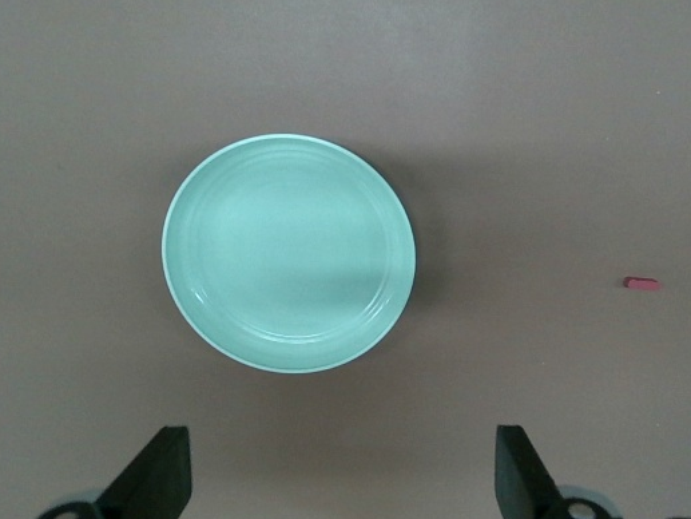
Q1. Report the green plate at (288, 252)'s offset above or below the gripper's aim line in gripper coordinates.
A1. Up 0.030m

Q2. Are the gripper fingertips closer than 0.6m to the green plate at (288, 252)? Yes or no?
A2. Yes

